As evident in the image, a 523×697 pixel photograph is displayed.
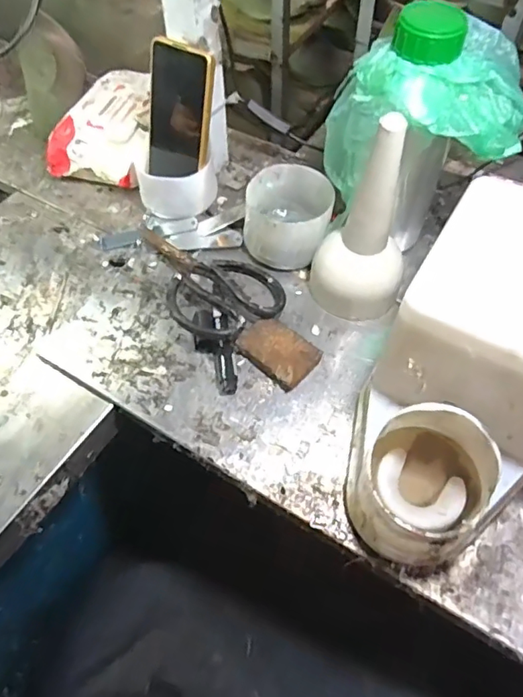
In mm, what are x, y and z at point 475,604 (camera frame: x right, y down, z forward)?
(155, 186, 378)

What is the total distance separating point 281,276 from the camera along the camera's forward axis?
0.55 meters

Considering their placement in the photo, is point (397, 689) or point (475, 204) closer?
point (475, 204)

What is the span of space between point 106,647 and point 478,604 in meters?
0.38

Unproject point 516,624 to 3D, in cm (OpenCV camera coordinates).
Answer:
(18.1, 19.7, 37.1)

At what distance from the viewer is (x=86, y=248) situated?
57.8cm

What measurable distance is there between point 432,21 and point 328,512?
38.8 cm

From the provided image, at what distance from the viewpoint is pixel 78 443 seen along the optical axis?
0.45 m

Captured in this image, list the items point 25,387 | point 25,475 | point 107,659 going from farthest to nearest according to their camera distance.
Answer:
point 107,659
point 25,387
point 25,475

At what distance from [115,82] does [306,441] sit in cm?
53.2

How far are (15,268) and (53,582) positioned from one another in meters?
0.38

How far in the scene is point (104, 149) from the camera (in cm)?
60.8

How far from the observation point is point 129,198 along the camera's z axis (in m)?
0.62

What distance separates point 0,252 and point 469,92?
0.49 meters

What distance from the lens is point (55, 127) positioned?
2.030ft

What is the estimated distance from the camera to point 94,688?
1.647 feet

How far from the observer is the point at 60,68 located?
66.0 centimetres

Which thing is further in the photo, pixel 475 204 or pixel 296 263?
pixel 296 263

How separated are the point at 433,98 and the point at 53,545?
598 mm

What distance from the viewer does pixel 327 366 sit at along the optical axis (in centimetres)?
48.5

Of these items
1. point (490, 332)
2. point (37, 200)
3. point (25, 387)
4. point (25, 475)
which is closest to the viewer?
point (490, 332)

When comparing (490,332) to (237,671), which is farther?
(237,671)

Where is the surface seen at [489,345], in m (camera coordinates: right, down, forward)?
(0.141, -0.002, 0.322)
